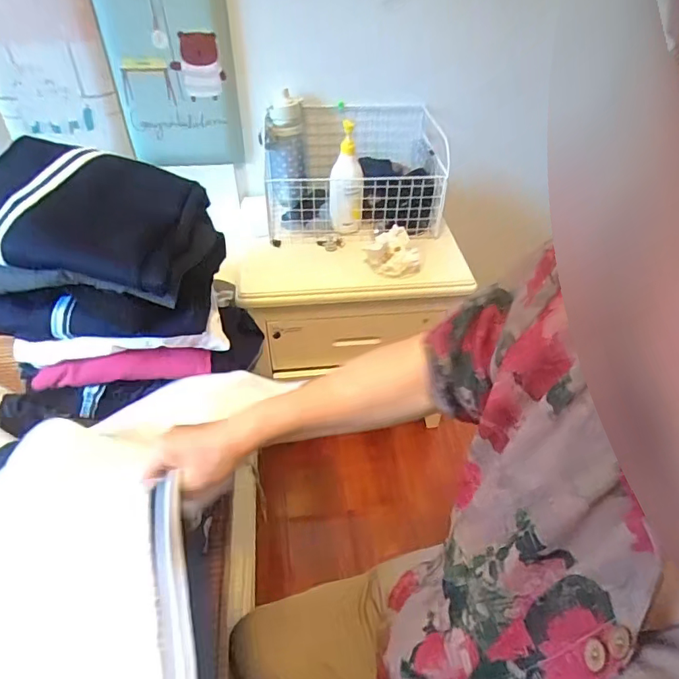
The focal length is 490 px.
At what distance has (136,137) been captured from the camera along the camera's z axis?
1.115 m

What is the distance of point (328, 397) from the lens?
0.477 meters

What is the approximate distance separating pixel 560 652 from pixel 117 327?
597 mm

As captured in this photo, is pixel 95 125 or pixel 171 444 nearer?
pixel 171 444

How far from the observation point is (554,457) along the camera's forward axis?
27.9 centimetres

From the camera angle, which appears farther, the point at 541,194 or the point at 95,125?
the point at 541,194

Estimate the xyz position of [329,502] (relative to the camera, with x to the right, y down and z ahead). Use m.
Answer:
(-0.022, 0.380, 1.132)

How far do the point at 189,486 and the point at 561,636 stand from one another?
0.331 meters

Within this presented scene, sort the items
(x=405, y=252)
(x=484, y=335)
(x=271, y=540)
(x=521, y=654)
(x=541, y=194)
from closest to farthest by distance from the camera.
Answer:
(x=521, y=654) → (x=484, y=335) → (x=405, y=252) → (x=271, y=540) → (x=541, y=194)

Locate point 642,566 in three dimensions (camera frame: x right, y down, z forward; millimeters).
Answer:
(132, 99, 213)

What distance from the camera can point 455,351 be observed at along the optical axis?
411mm

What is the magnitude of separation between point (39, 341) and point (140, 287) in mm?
208

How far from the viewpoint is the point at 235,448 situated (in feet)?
1.493

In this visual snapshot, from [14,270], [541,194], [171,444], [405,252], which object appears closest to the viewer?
[171,444]

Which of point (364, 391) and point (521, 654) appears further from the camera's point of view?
point (364, 391)

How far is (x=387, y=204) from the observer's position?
1031mm

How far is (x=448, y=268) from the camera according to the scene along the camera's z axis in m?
1.165

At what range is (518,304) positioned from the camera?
0.324 metres

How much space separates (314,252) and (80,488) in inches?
27.77

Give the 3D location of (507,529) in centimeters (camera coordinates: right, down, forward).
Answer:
(10.2, 11.6, 29.7)

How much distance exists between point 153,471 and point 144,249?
323 mm

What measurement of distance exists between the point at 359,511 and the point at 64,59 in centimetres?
114.5

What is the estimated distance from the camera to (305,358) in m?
1.092
